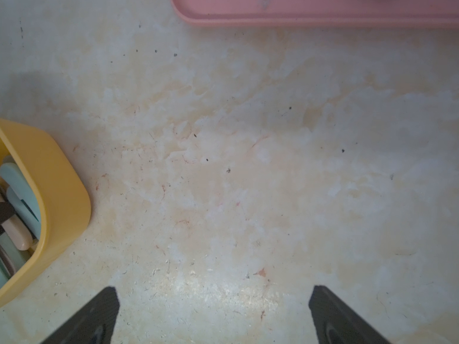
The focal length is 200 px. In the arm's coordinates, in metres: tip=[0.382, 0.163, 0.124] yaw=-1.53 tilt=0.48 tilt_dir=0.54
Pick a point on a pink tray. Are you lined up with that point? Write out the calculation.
Pink tray: at (404, 7)
Spot straight below the gripper: (243, 224)
Gap right in the image ≈ 0.127 m
Gap up in the image ≈ 0.177 m
Image right, in the arm's axes = (cos(yaw), sin(yaw)) = (cos(-1.53), sin(-1.53)) = (0.041, -0.999)
Image up, in the arm's axes = (-sin(yaw), cos(yaw)) = (0.999, 0.041)
Move = gap right * image right + gap up * image up = 0.127 * (0.041, -0.999) + 0.177 * (0.999, 0.041) = (0.182, -0.120) m
Target = tip + move = (0.382, 0.163) + (0.182, -0.120) = (0.564, 0.043) m
Distance to move = sqrt(0.182^2 + (-0.120)^2) = 0.218 m
Lined up (within 0.02 m)? 0.218 >= 0.02, so no
